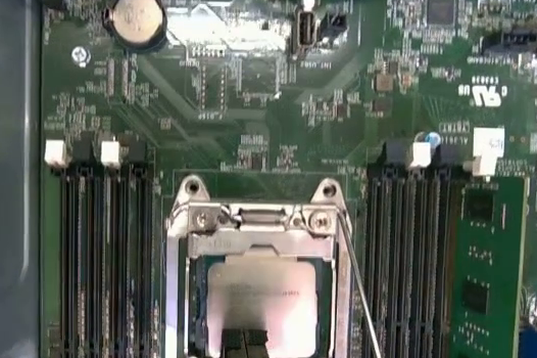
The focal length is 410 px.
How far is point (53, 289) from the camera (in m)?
0.17
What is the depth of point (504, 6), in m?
0.17
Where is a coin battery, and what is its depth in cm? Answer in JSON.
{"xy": [135, 16], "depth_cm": 15.8}
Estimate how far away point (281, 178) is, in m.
0.17
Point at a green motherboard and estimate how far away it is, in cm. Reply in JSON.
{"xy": [235, 103], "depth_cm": 16.5}
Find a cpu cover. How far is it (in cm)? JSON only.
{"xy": [255, 238], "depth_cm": 16.0}
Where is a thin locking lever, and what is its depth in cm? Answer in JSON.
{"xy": [359, 293], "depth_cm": 16.6}
